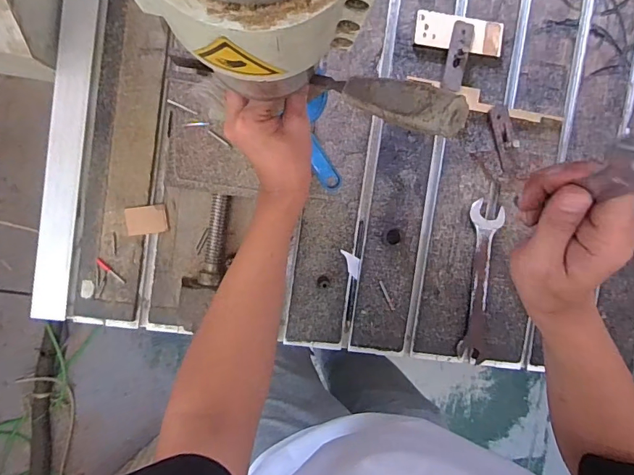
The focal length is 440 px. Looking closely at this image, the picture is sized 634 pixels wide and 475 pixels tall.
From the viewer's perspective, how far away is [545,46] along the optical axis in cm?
65.1

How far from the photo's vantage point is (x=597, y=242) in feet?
0.835

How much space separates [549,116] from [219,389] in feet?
2.008

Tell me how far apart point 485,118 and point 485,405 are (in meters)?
1.201

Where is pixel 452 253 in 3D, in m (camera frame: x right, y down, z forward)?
(0.212, 0.024, 0.668)

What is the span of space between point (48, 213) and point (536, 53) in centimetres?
75.5

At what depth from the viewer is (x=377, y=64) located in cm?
64.0

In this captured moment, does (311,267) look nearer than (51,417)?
Yes

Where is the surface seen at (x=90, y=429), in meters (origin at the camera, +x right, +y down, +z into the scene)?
(-0.724, 0.619, 1.444)

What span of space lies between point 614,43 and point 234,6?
0.711 meters

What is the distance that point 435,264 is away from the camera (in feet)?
2.194

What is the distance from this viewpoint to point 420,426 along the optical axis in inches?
17.53

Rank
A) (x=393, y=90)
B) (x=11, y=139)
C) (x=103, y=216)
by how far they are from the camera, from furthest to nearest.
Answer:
(x=11, y=139), (x=103, y=216), (x=393, y=90)

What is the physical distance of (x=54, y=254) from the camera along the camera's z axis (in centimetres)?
63.7

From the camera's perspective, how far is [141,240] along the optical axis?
636mm

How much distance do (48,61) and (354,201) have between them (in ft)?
1.502

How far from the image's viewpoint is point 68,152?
62.6 centimetres

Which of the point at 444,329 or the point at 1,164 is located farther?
the point at 1,164

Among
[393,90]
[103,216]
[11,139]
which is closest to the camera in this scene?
[393,90]

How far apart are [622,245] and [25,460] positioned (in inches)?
69.86

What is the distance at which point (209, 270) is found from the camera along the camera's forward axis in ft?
1.827

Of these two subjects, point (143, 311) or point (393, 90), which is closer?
point (393, 90)

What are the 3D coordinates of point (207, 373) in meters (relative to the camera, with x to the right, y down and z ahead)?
(-0.097, 0.122, 0.396)
